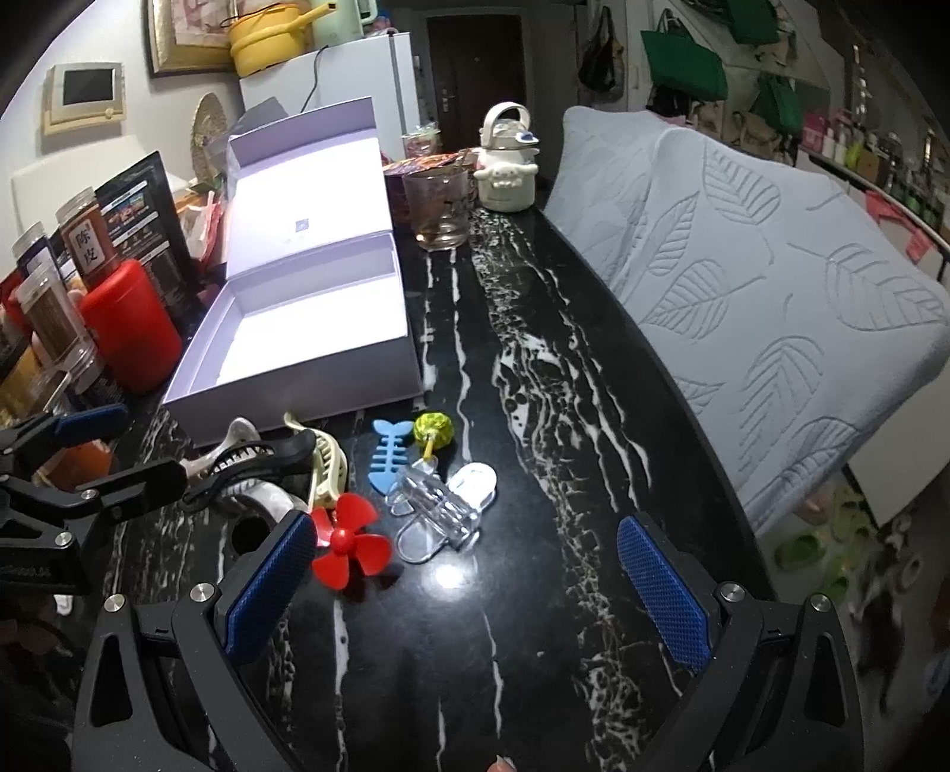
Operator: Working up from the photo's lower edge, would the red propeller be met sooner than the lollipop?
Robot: yes
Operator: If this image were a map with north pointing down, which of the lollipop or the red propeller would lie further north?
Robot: the red propeller
